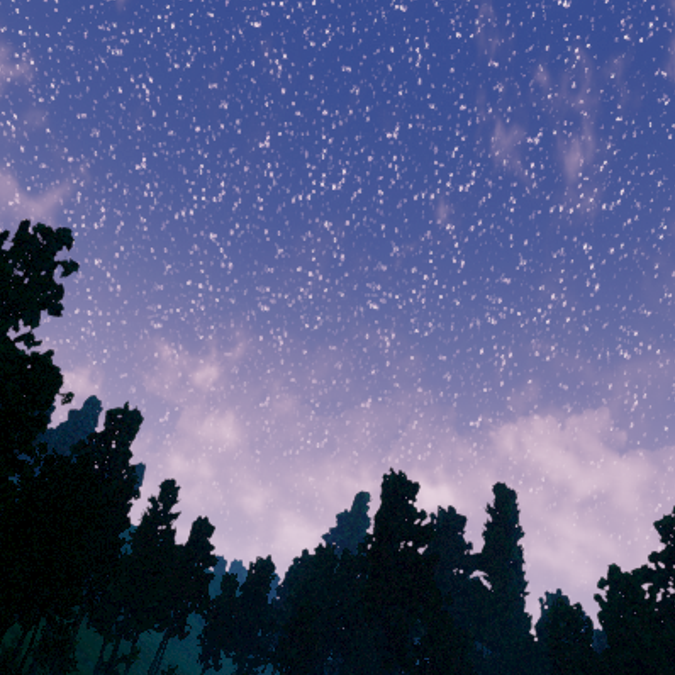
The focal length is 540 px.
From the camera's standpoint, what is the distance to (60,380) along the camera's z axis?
182 ft

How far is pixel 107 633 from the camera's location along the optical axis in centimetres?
7063

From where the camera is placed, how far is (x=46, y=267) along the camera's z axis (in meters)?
71.2

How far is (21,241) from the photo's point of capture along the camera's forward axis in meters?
72.1
